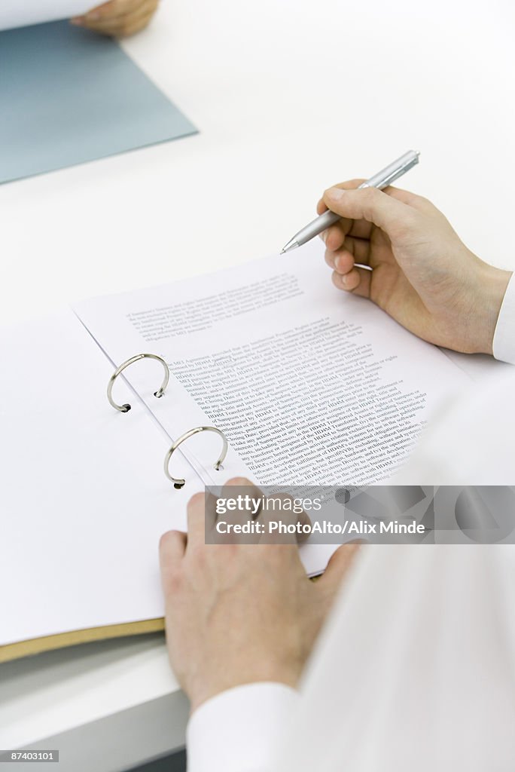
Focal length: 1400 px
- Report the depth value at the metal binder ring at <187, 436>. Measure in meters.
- 0.836 m.
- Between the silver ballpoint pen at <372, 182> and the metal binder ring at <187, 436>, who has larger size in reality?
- The silver ballpoint pen.
